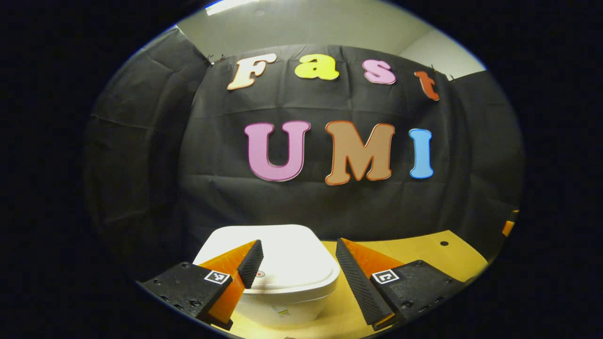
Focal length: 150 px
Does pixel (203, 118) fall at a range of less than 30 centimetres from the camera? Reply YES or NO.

NO

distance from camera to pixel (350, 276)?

8.1 centimetres

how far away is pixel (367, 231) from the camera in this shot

48.4 centimetres

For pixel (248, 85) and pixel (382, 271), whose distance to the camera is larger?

Pixel (248, 85)

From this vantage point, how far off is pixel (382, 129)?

44.2 centimetres

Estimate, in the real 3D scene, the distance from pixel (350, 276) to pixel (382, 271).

2.8 centimetres

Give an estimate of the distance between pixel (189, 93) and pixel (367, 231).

110.7 centimetres

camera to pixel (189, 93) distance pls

51.3 centimetres

